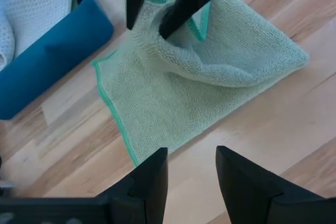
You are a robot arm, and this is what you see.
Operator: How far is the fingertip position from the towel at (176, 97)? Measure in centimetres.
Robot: I estimate 13.7 centimetres.
